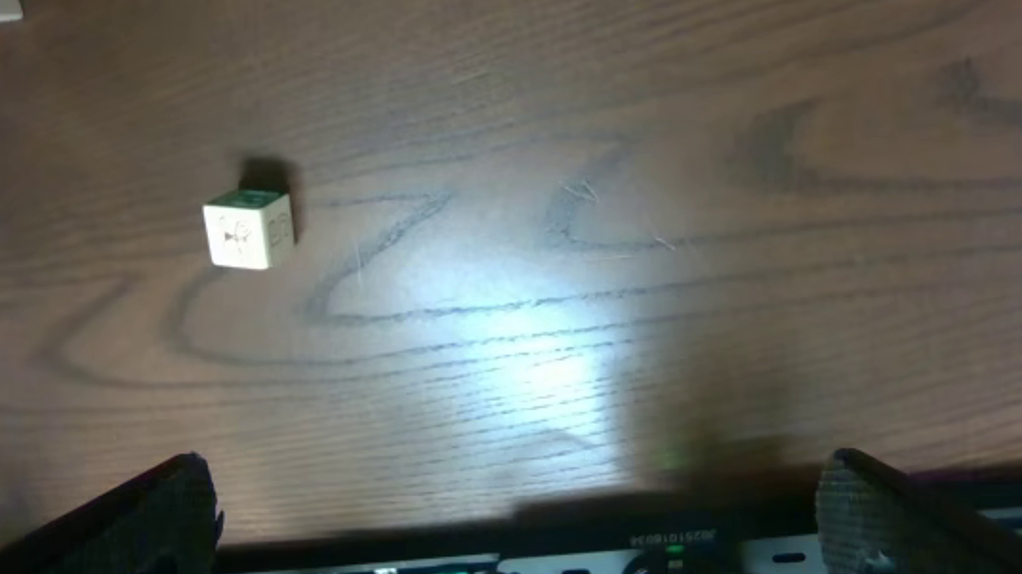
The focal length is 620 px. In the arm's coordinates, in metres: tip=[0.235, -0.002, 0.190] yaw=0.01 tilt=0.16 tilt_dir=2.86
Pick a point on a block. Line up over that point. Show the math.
Block: at (248, 216)
Spot straight below the gripper: (580, 183)
Offset right in the image ≈ -0.151 m
Offset up in the image ≈ -0.015 m
Image right, in the arm's axes = (cos(yaw), sin(yaw)) = (cos(0.01), sin(0.01)) = (1.000, 0.010)
Image up, in the arm's axes = (-sin(yaw), cos(yaw)) = (-0.010, 1.000)
Move = offset right * image right + offset up * image up = -0.151 * (1.000, 0.010) + (-0.015) * (-0.010, 1.000) = (-0.151, -0.017) m
Goal = tip + move = (0.235, -0.002) + (-0.151, -0.017) = (0.084, -0.019) m
Distance to move = sqrt((-0.151)^2 + (-0.017)^2) = 0.152 m
Lined up already (within 0.02 m)? 0.152 >= 0.02, so no
